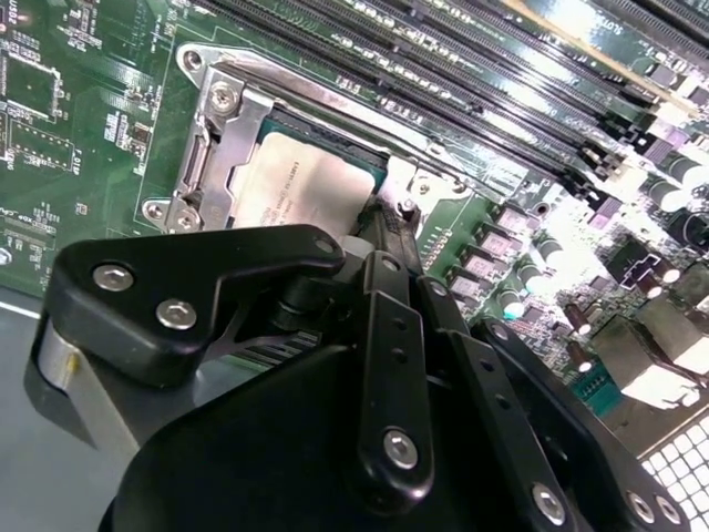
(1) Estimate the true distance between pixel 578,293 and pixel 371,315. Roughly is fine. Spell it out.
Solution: Twelve centimetres.
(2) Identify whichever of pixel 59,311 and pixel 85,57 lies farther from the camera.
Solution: Pixel 85,57.
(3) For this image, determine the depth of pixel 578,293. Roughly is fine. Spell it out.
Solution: Eighteen centimetres.
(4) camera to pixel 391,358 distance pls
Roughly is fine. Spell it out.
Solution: Eight centimetres.
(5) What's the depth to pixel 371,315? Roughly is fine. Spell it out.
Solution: Nine centimetres.
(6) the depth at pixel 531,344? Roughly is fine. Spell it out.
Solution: Twenty centimetres.
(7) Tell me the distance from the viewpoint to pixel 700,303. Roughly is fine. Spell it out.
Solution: Sixteen centimetres.
